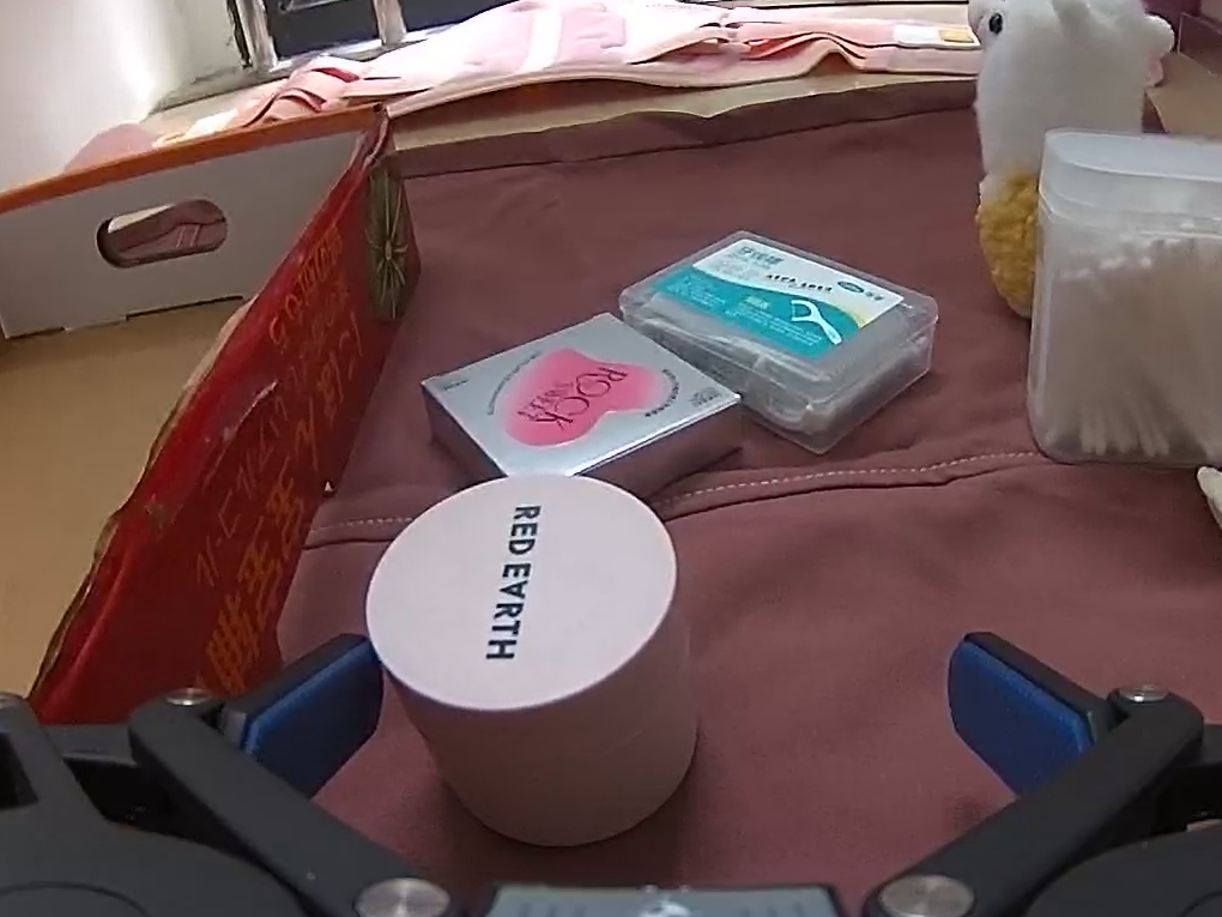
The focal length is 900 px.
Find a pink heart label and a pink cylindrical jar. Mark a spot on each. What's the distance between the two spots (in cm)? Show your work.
Pink heart label: at (580, 412), depth: about 23.7 cm
Pink cylindrical jar: at (542, 670), depth: about 13.6 cm
Offset across the image: about 4.1 cm
Depth offset = 23.7 - 13.6 = 10.1 cm
Distance = sqrt(offset across the image^2 + depth offset^2) = sqrt(4.1^2 + 10.1^2) = 10.9 cm
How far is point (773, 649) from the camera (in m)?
0.190
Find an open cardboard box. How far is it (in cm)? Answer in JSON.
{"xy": [243, 477], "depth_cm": 18.2}
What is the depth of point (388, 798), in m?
0.166
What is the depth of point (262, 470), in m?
0.194
